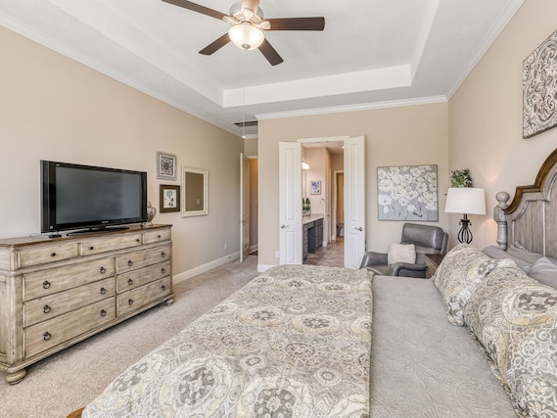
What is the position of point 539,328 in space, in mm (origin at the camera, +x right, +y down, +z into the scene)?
(848, 388, 837)

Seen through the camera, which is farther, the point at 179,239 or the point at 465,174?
the point at 179,239

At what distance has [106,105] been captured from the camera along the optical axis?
10.4 feet

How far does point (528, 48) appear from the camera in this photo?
1.86 metres

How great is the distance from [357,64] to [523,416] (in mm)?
3660

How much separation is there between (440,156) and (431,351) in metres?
3.54

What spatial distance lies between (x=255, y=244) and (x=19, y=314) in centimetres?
511

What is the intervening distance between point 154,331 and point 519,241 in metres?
3.25

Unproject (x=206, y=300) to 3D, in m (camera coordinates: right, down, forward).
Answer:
(-0.94, 1.19, 3.53)

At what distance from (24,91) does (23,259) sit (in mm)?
1534

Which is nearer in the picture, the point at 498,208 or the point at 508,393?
the point at 508,393

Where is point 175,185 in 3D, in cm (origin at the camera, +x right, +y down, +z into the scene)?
(-158, -36, 419)

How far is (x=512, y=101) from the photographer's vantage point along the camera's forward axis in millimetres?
2075

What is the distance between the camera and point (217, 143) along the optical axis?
520 cm

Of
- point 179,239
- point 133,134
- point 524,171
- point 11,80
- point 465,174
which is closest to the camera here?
point 524,171

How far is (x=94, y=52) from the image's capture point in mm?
2799

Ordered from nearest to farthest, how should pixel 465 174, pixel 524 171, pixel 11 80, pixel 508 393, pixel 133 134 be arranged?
pixel 508 393, pixel 524 171, pixel 11 80, pixel 465 174, pixel 133 134

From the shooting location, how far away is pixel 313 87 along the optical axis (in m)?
3.87

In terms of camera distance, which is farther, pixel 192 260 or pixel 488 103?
pixel 192 260

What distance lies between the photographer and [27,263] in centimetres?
205

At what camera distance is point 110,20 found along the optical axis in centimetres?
254

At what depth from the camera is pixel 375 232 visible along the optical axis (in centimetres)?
420

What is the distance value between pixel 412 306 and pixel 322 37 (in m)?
2.80
